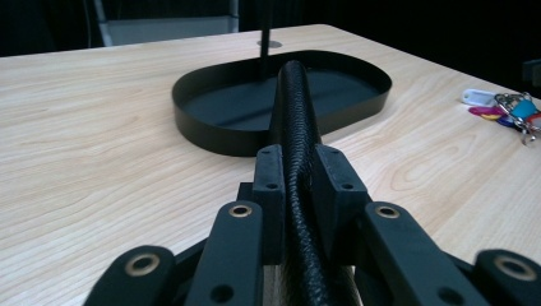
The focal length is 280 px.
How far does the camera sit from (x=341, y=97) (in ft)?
1.250

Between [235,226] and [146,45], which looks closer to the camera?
[235,226]

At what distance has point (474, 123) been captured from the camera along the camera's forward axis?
362 millimetres

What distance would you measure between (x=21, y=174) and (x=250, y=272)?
25.5 centimetres

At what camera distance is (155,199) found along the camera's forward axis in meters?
0.212

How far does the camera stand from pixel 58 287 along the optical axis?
15.5 centimetres

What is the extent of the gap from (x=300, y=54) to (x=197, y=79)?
174 mm

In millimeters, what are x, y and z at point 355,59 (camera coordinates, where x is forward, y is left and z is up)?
(425, -130, 145)

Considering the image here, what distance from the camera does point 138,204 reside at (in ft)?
0.676

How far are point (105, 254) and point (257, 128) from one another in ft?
0.600

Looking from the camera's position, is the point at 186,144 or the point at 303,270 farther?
the point at 186,144

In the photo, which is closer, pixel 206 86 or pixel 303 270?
pixel 303 270

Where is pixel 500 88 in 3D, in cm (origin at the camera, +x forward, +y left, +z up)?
(47.1, -39.5, 11.1)

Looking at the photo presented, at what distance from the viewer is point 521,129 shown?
34.8 centimetres

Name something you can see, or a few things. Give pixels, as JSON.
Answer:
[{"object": "wallet", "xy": [294, 121]}]

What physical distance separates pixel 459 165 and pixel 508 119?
5.83 inches

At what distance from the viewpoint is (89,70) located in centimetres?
37.7

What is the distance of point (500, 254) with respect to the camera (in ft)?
0.188
